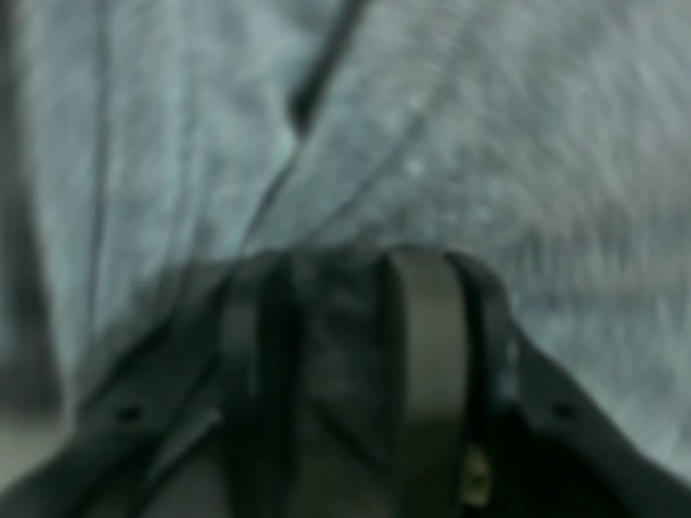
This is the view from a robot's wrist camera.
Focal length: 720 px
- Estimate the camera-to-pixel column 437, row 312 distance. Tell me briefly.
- It's roughly 9.0 cm from the lens.
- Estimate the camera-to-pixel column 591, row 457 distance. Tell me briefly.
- It's roughly 7.3 cm from the lens.
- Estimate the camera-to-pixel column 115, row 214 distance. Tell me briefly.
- It's roughly 11.1 cm from the lens.
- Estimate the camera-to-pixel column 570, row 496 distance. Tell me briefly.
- It's roughly 7.3 cm from the lens.
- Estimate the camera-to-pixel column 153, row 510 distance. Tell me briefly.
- It's roughly 7.3 cm from the lens.
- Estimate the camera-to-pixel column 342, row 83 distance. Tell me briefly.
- It's roughly 11.6 cm from the lens.
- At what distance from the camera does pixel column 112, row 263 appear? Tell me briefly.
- Its depth is about 11.1 cm.
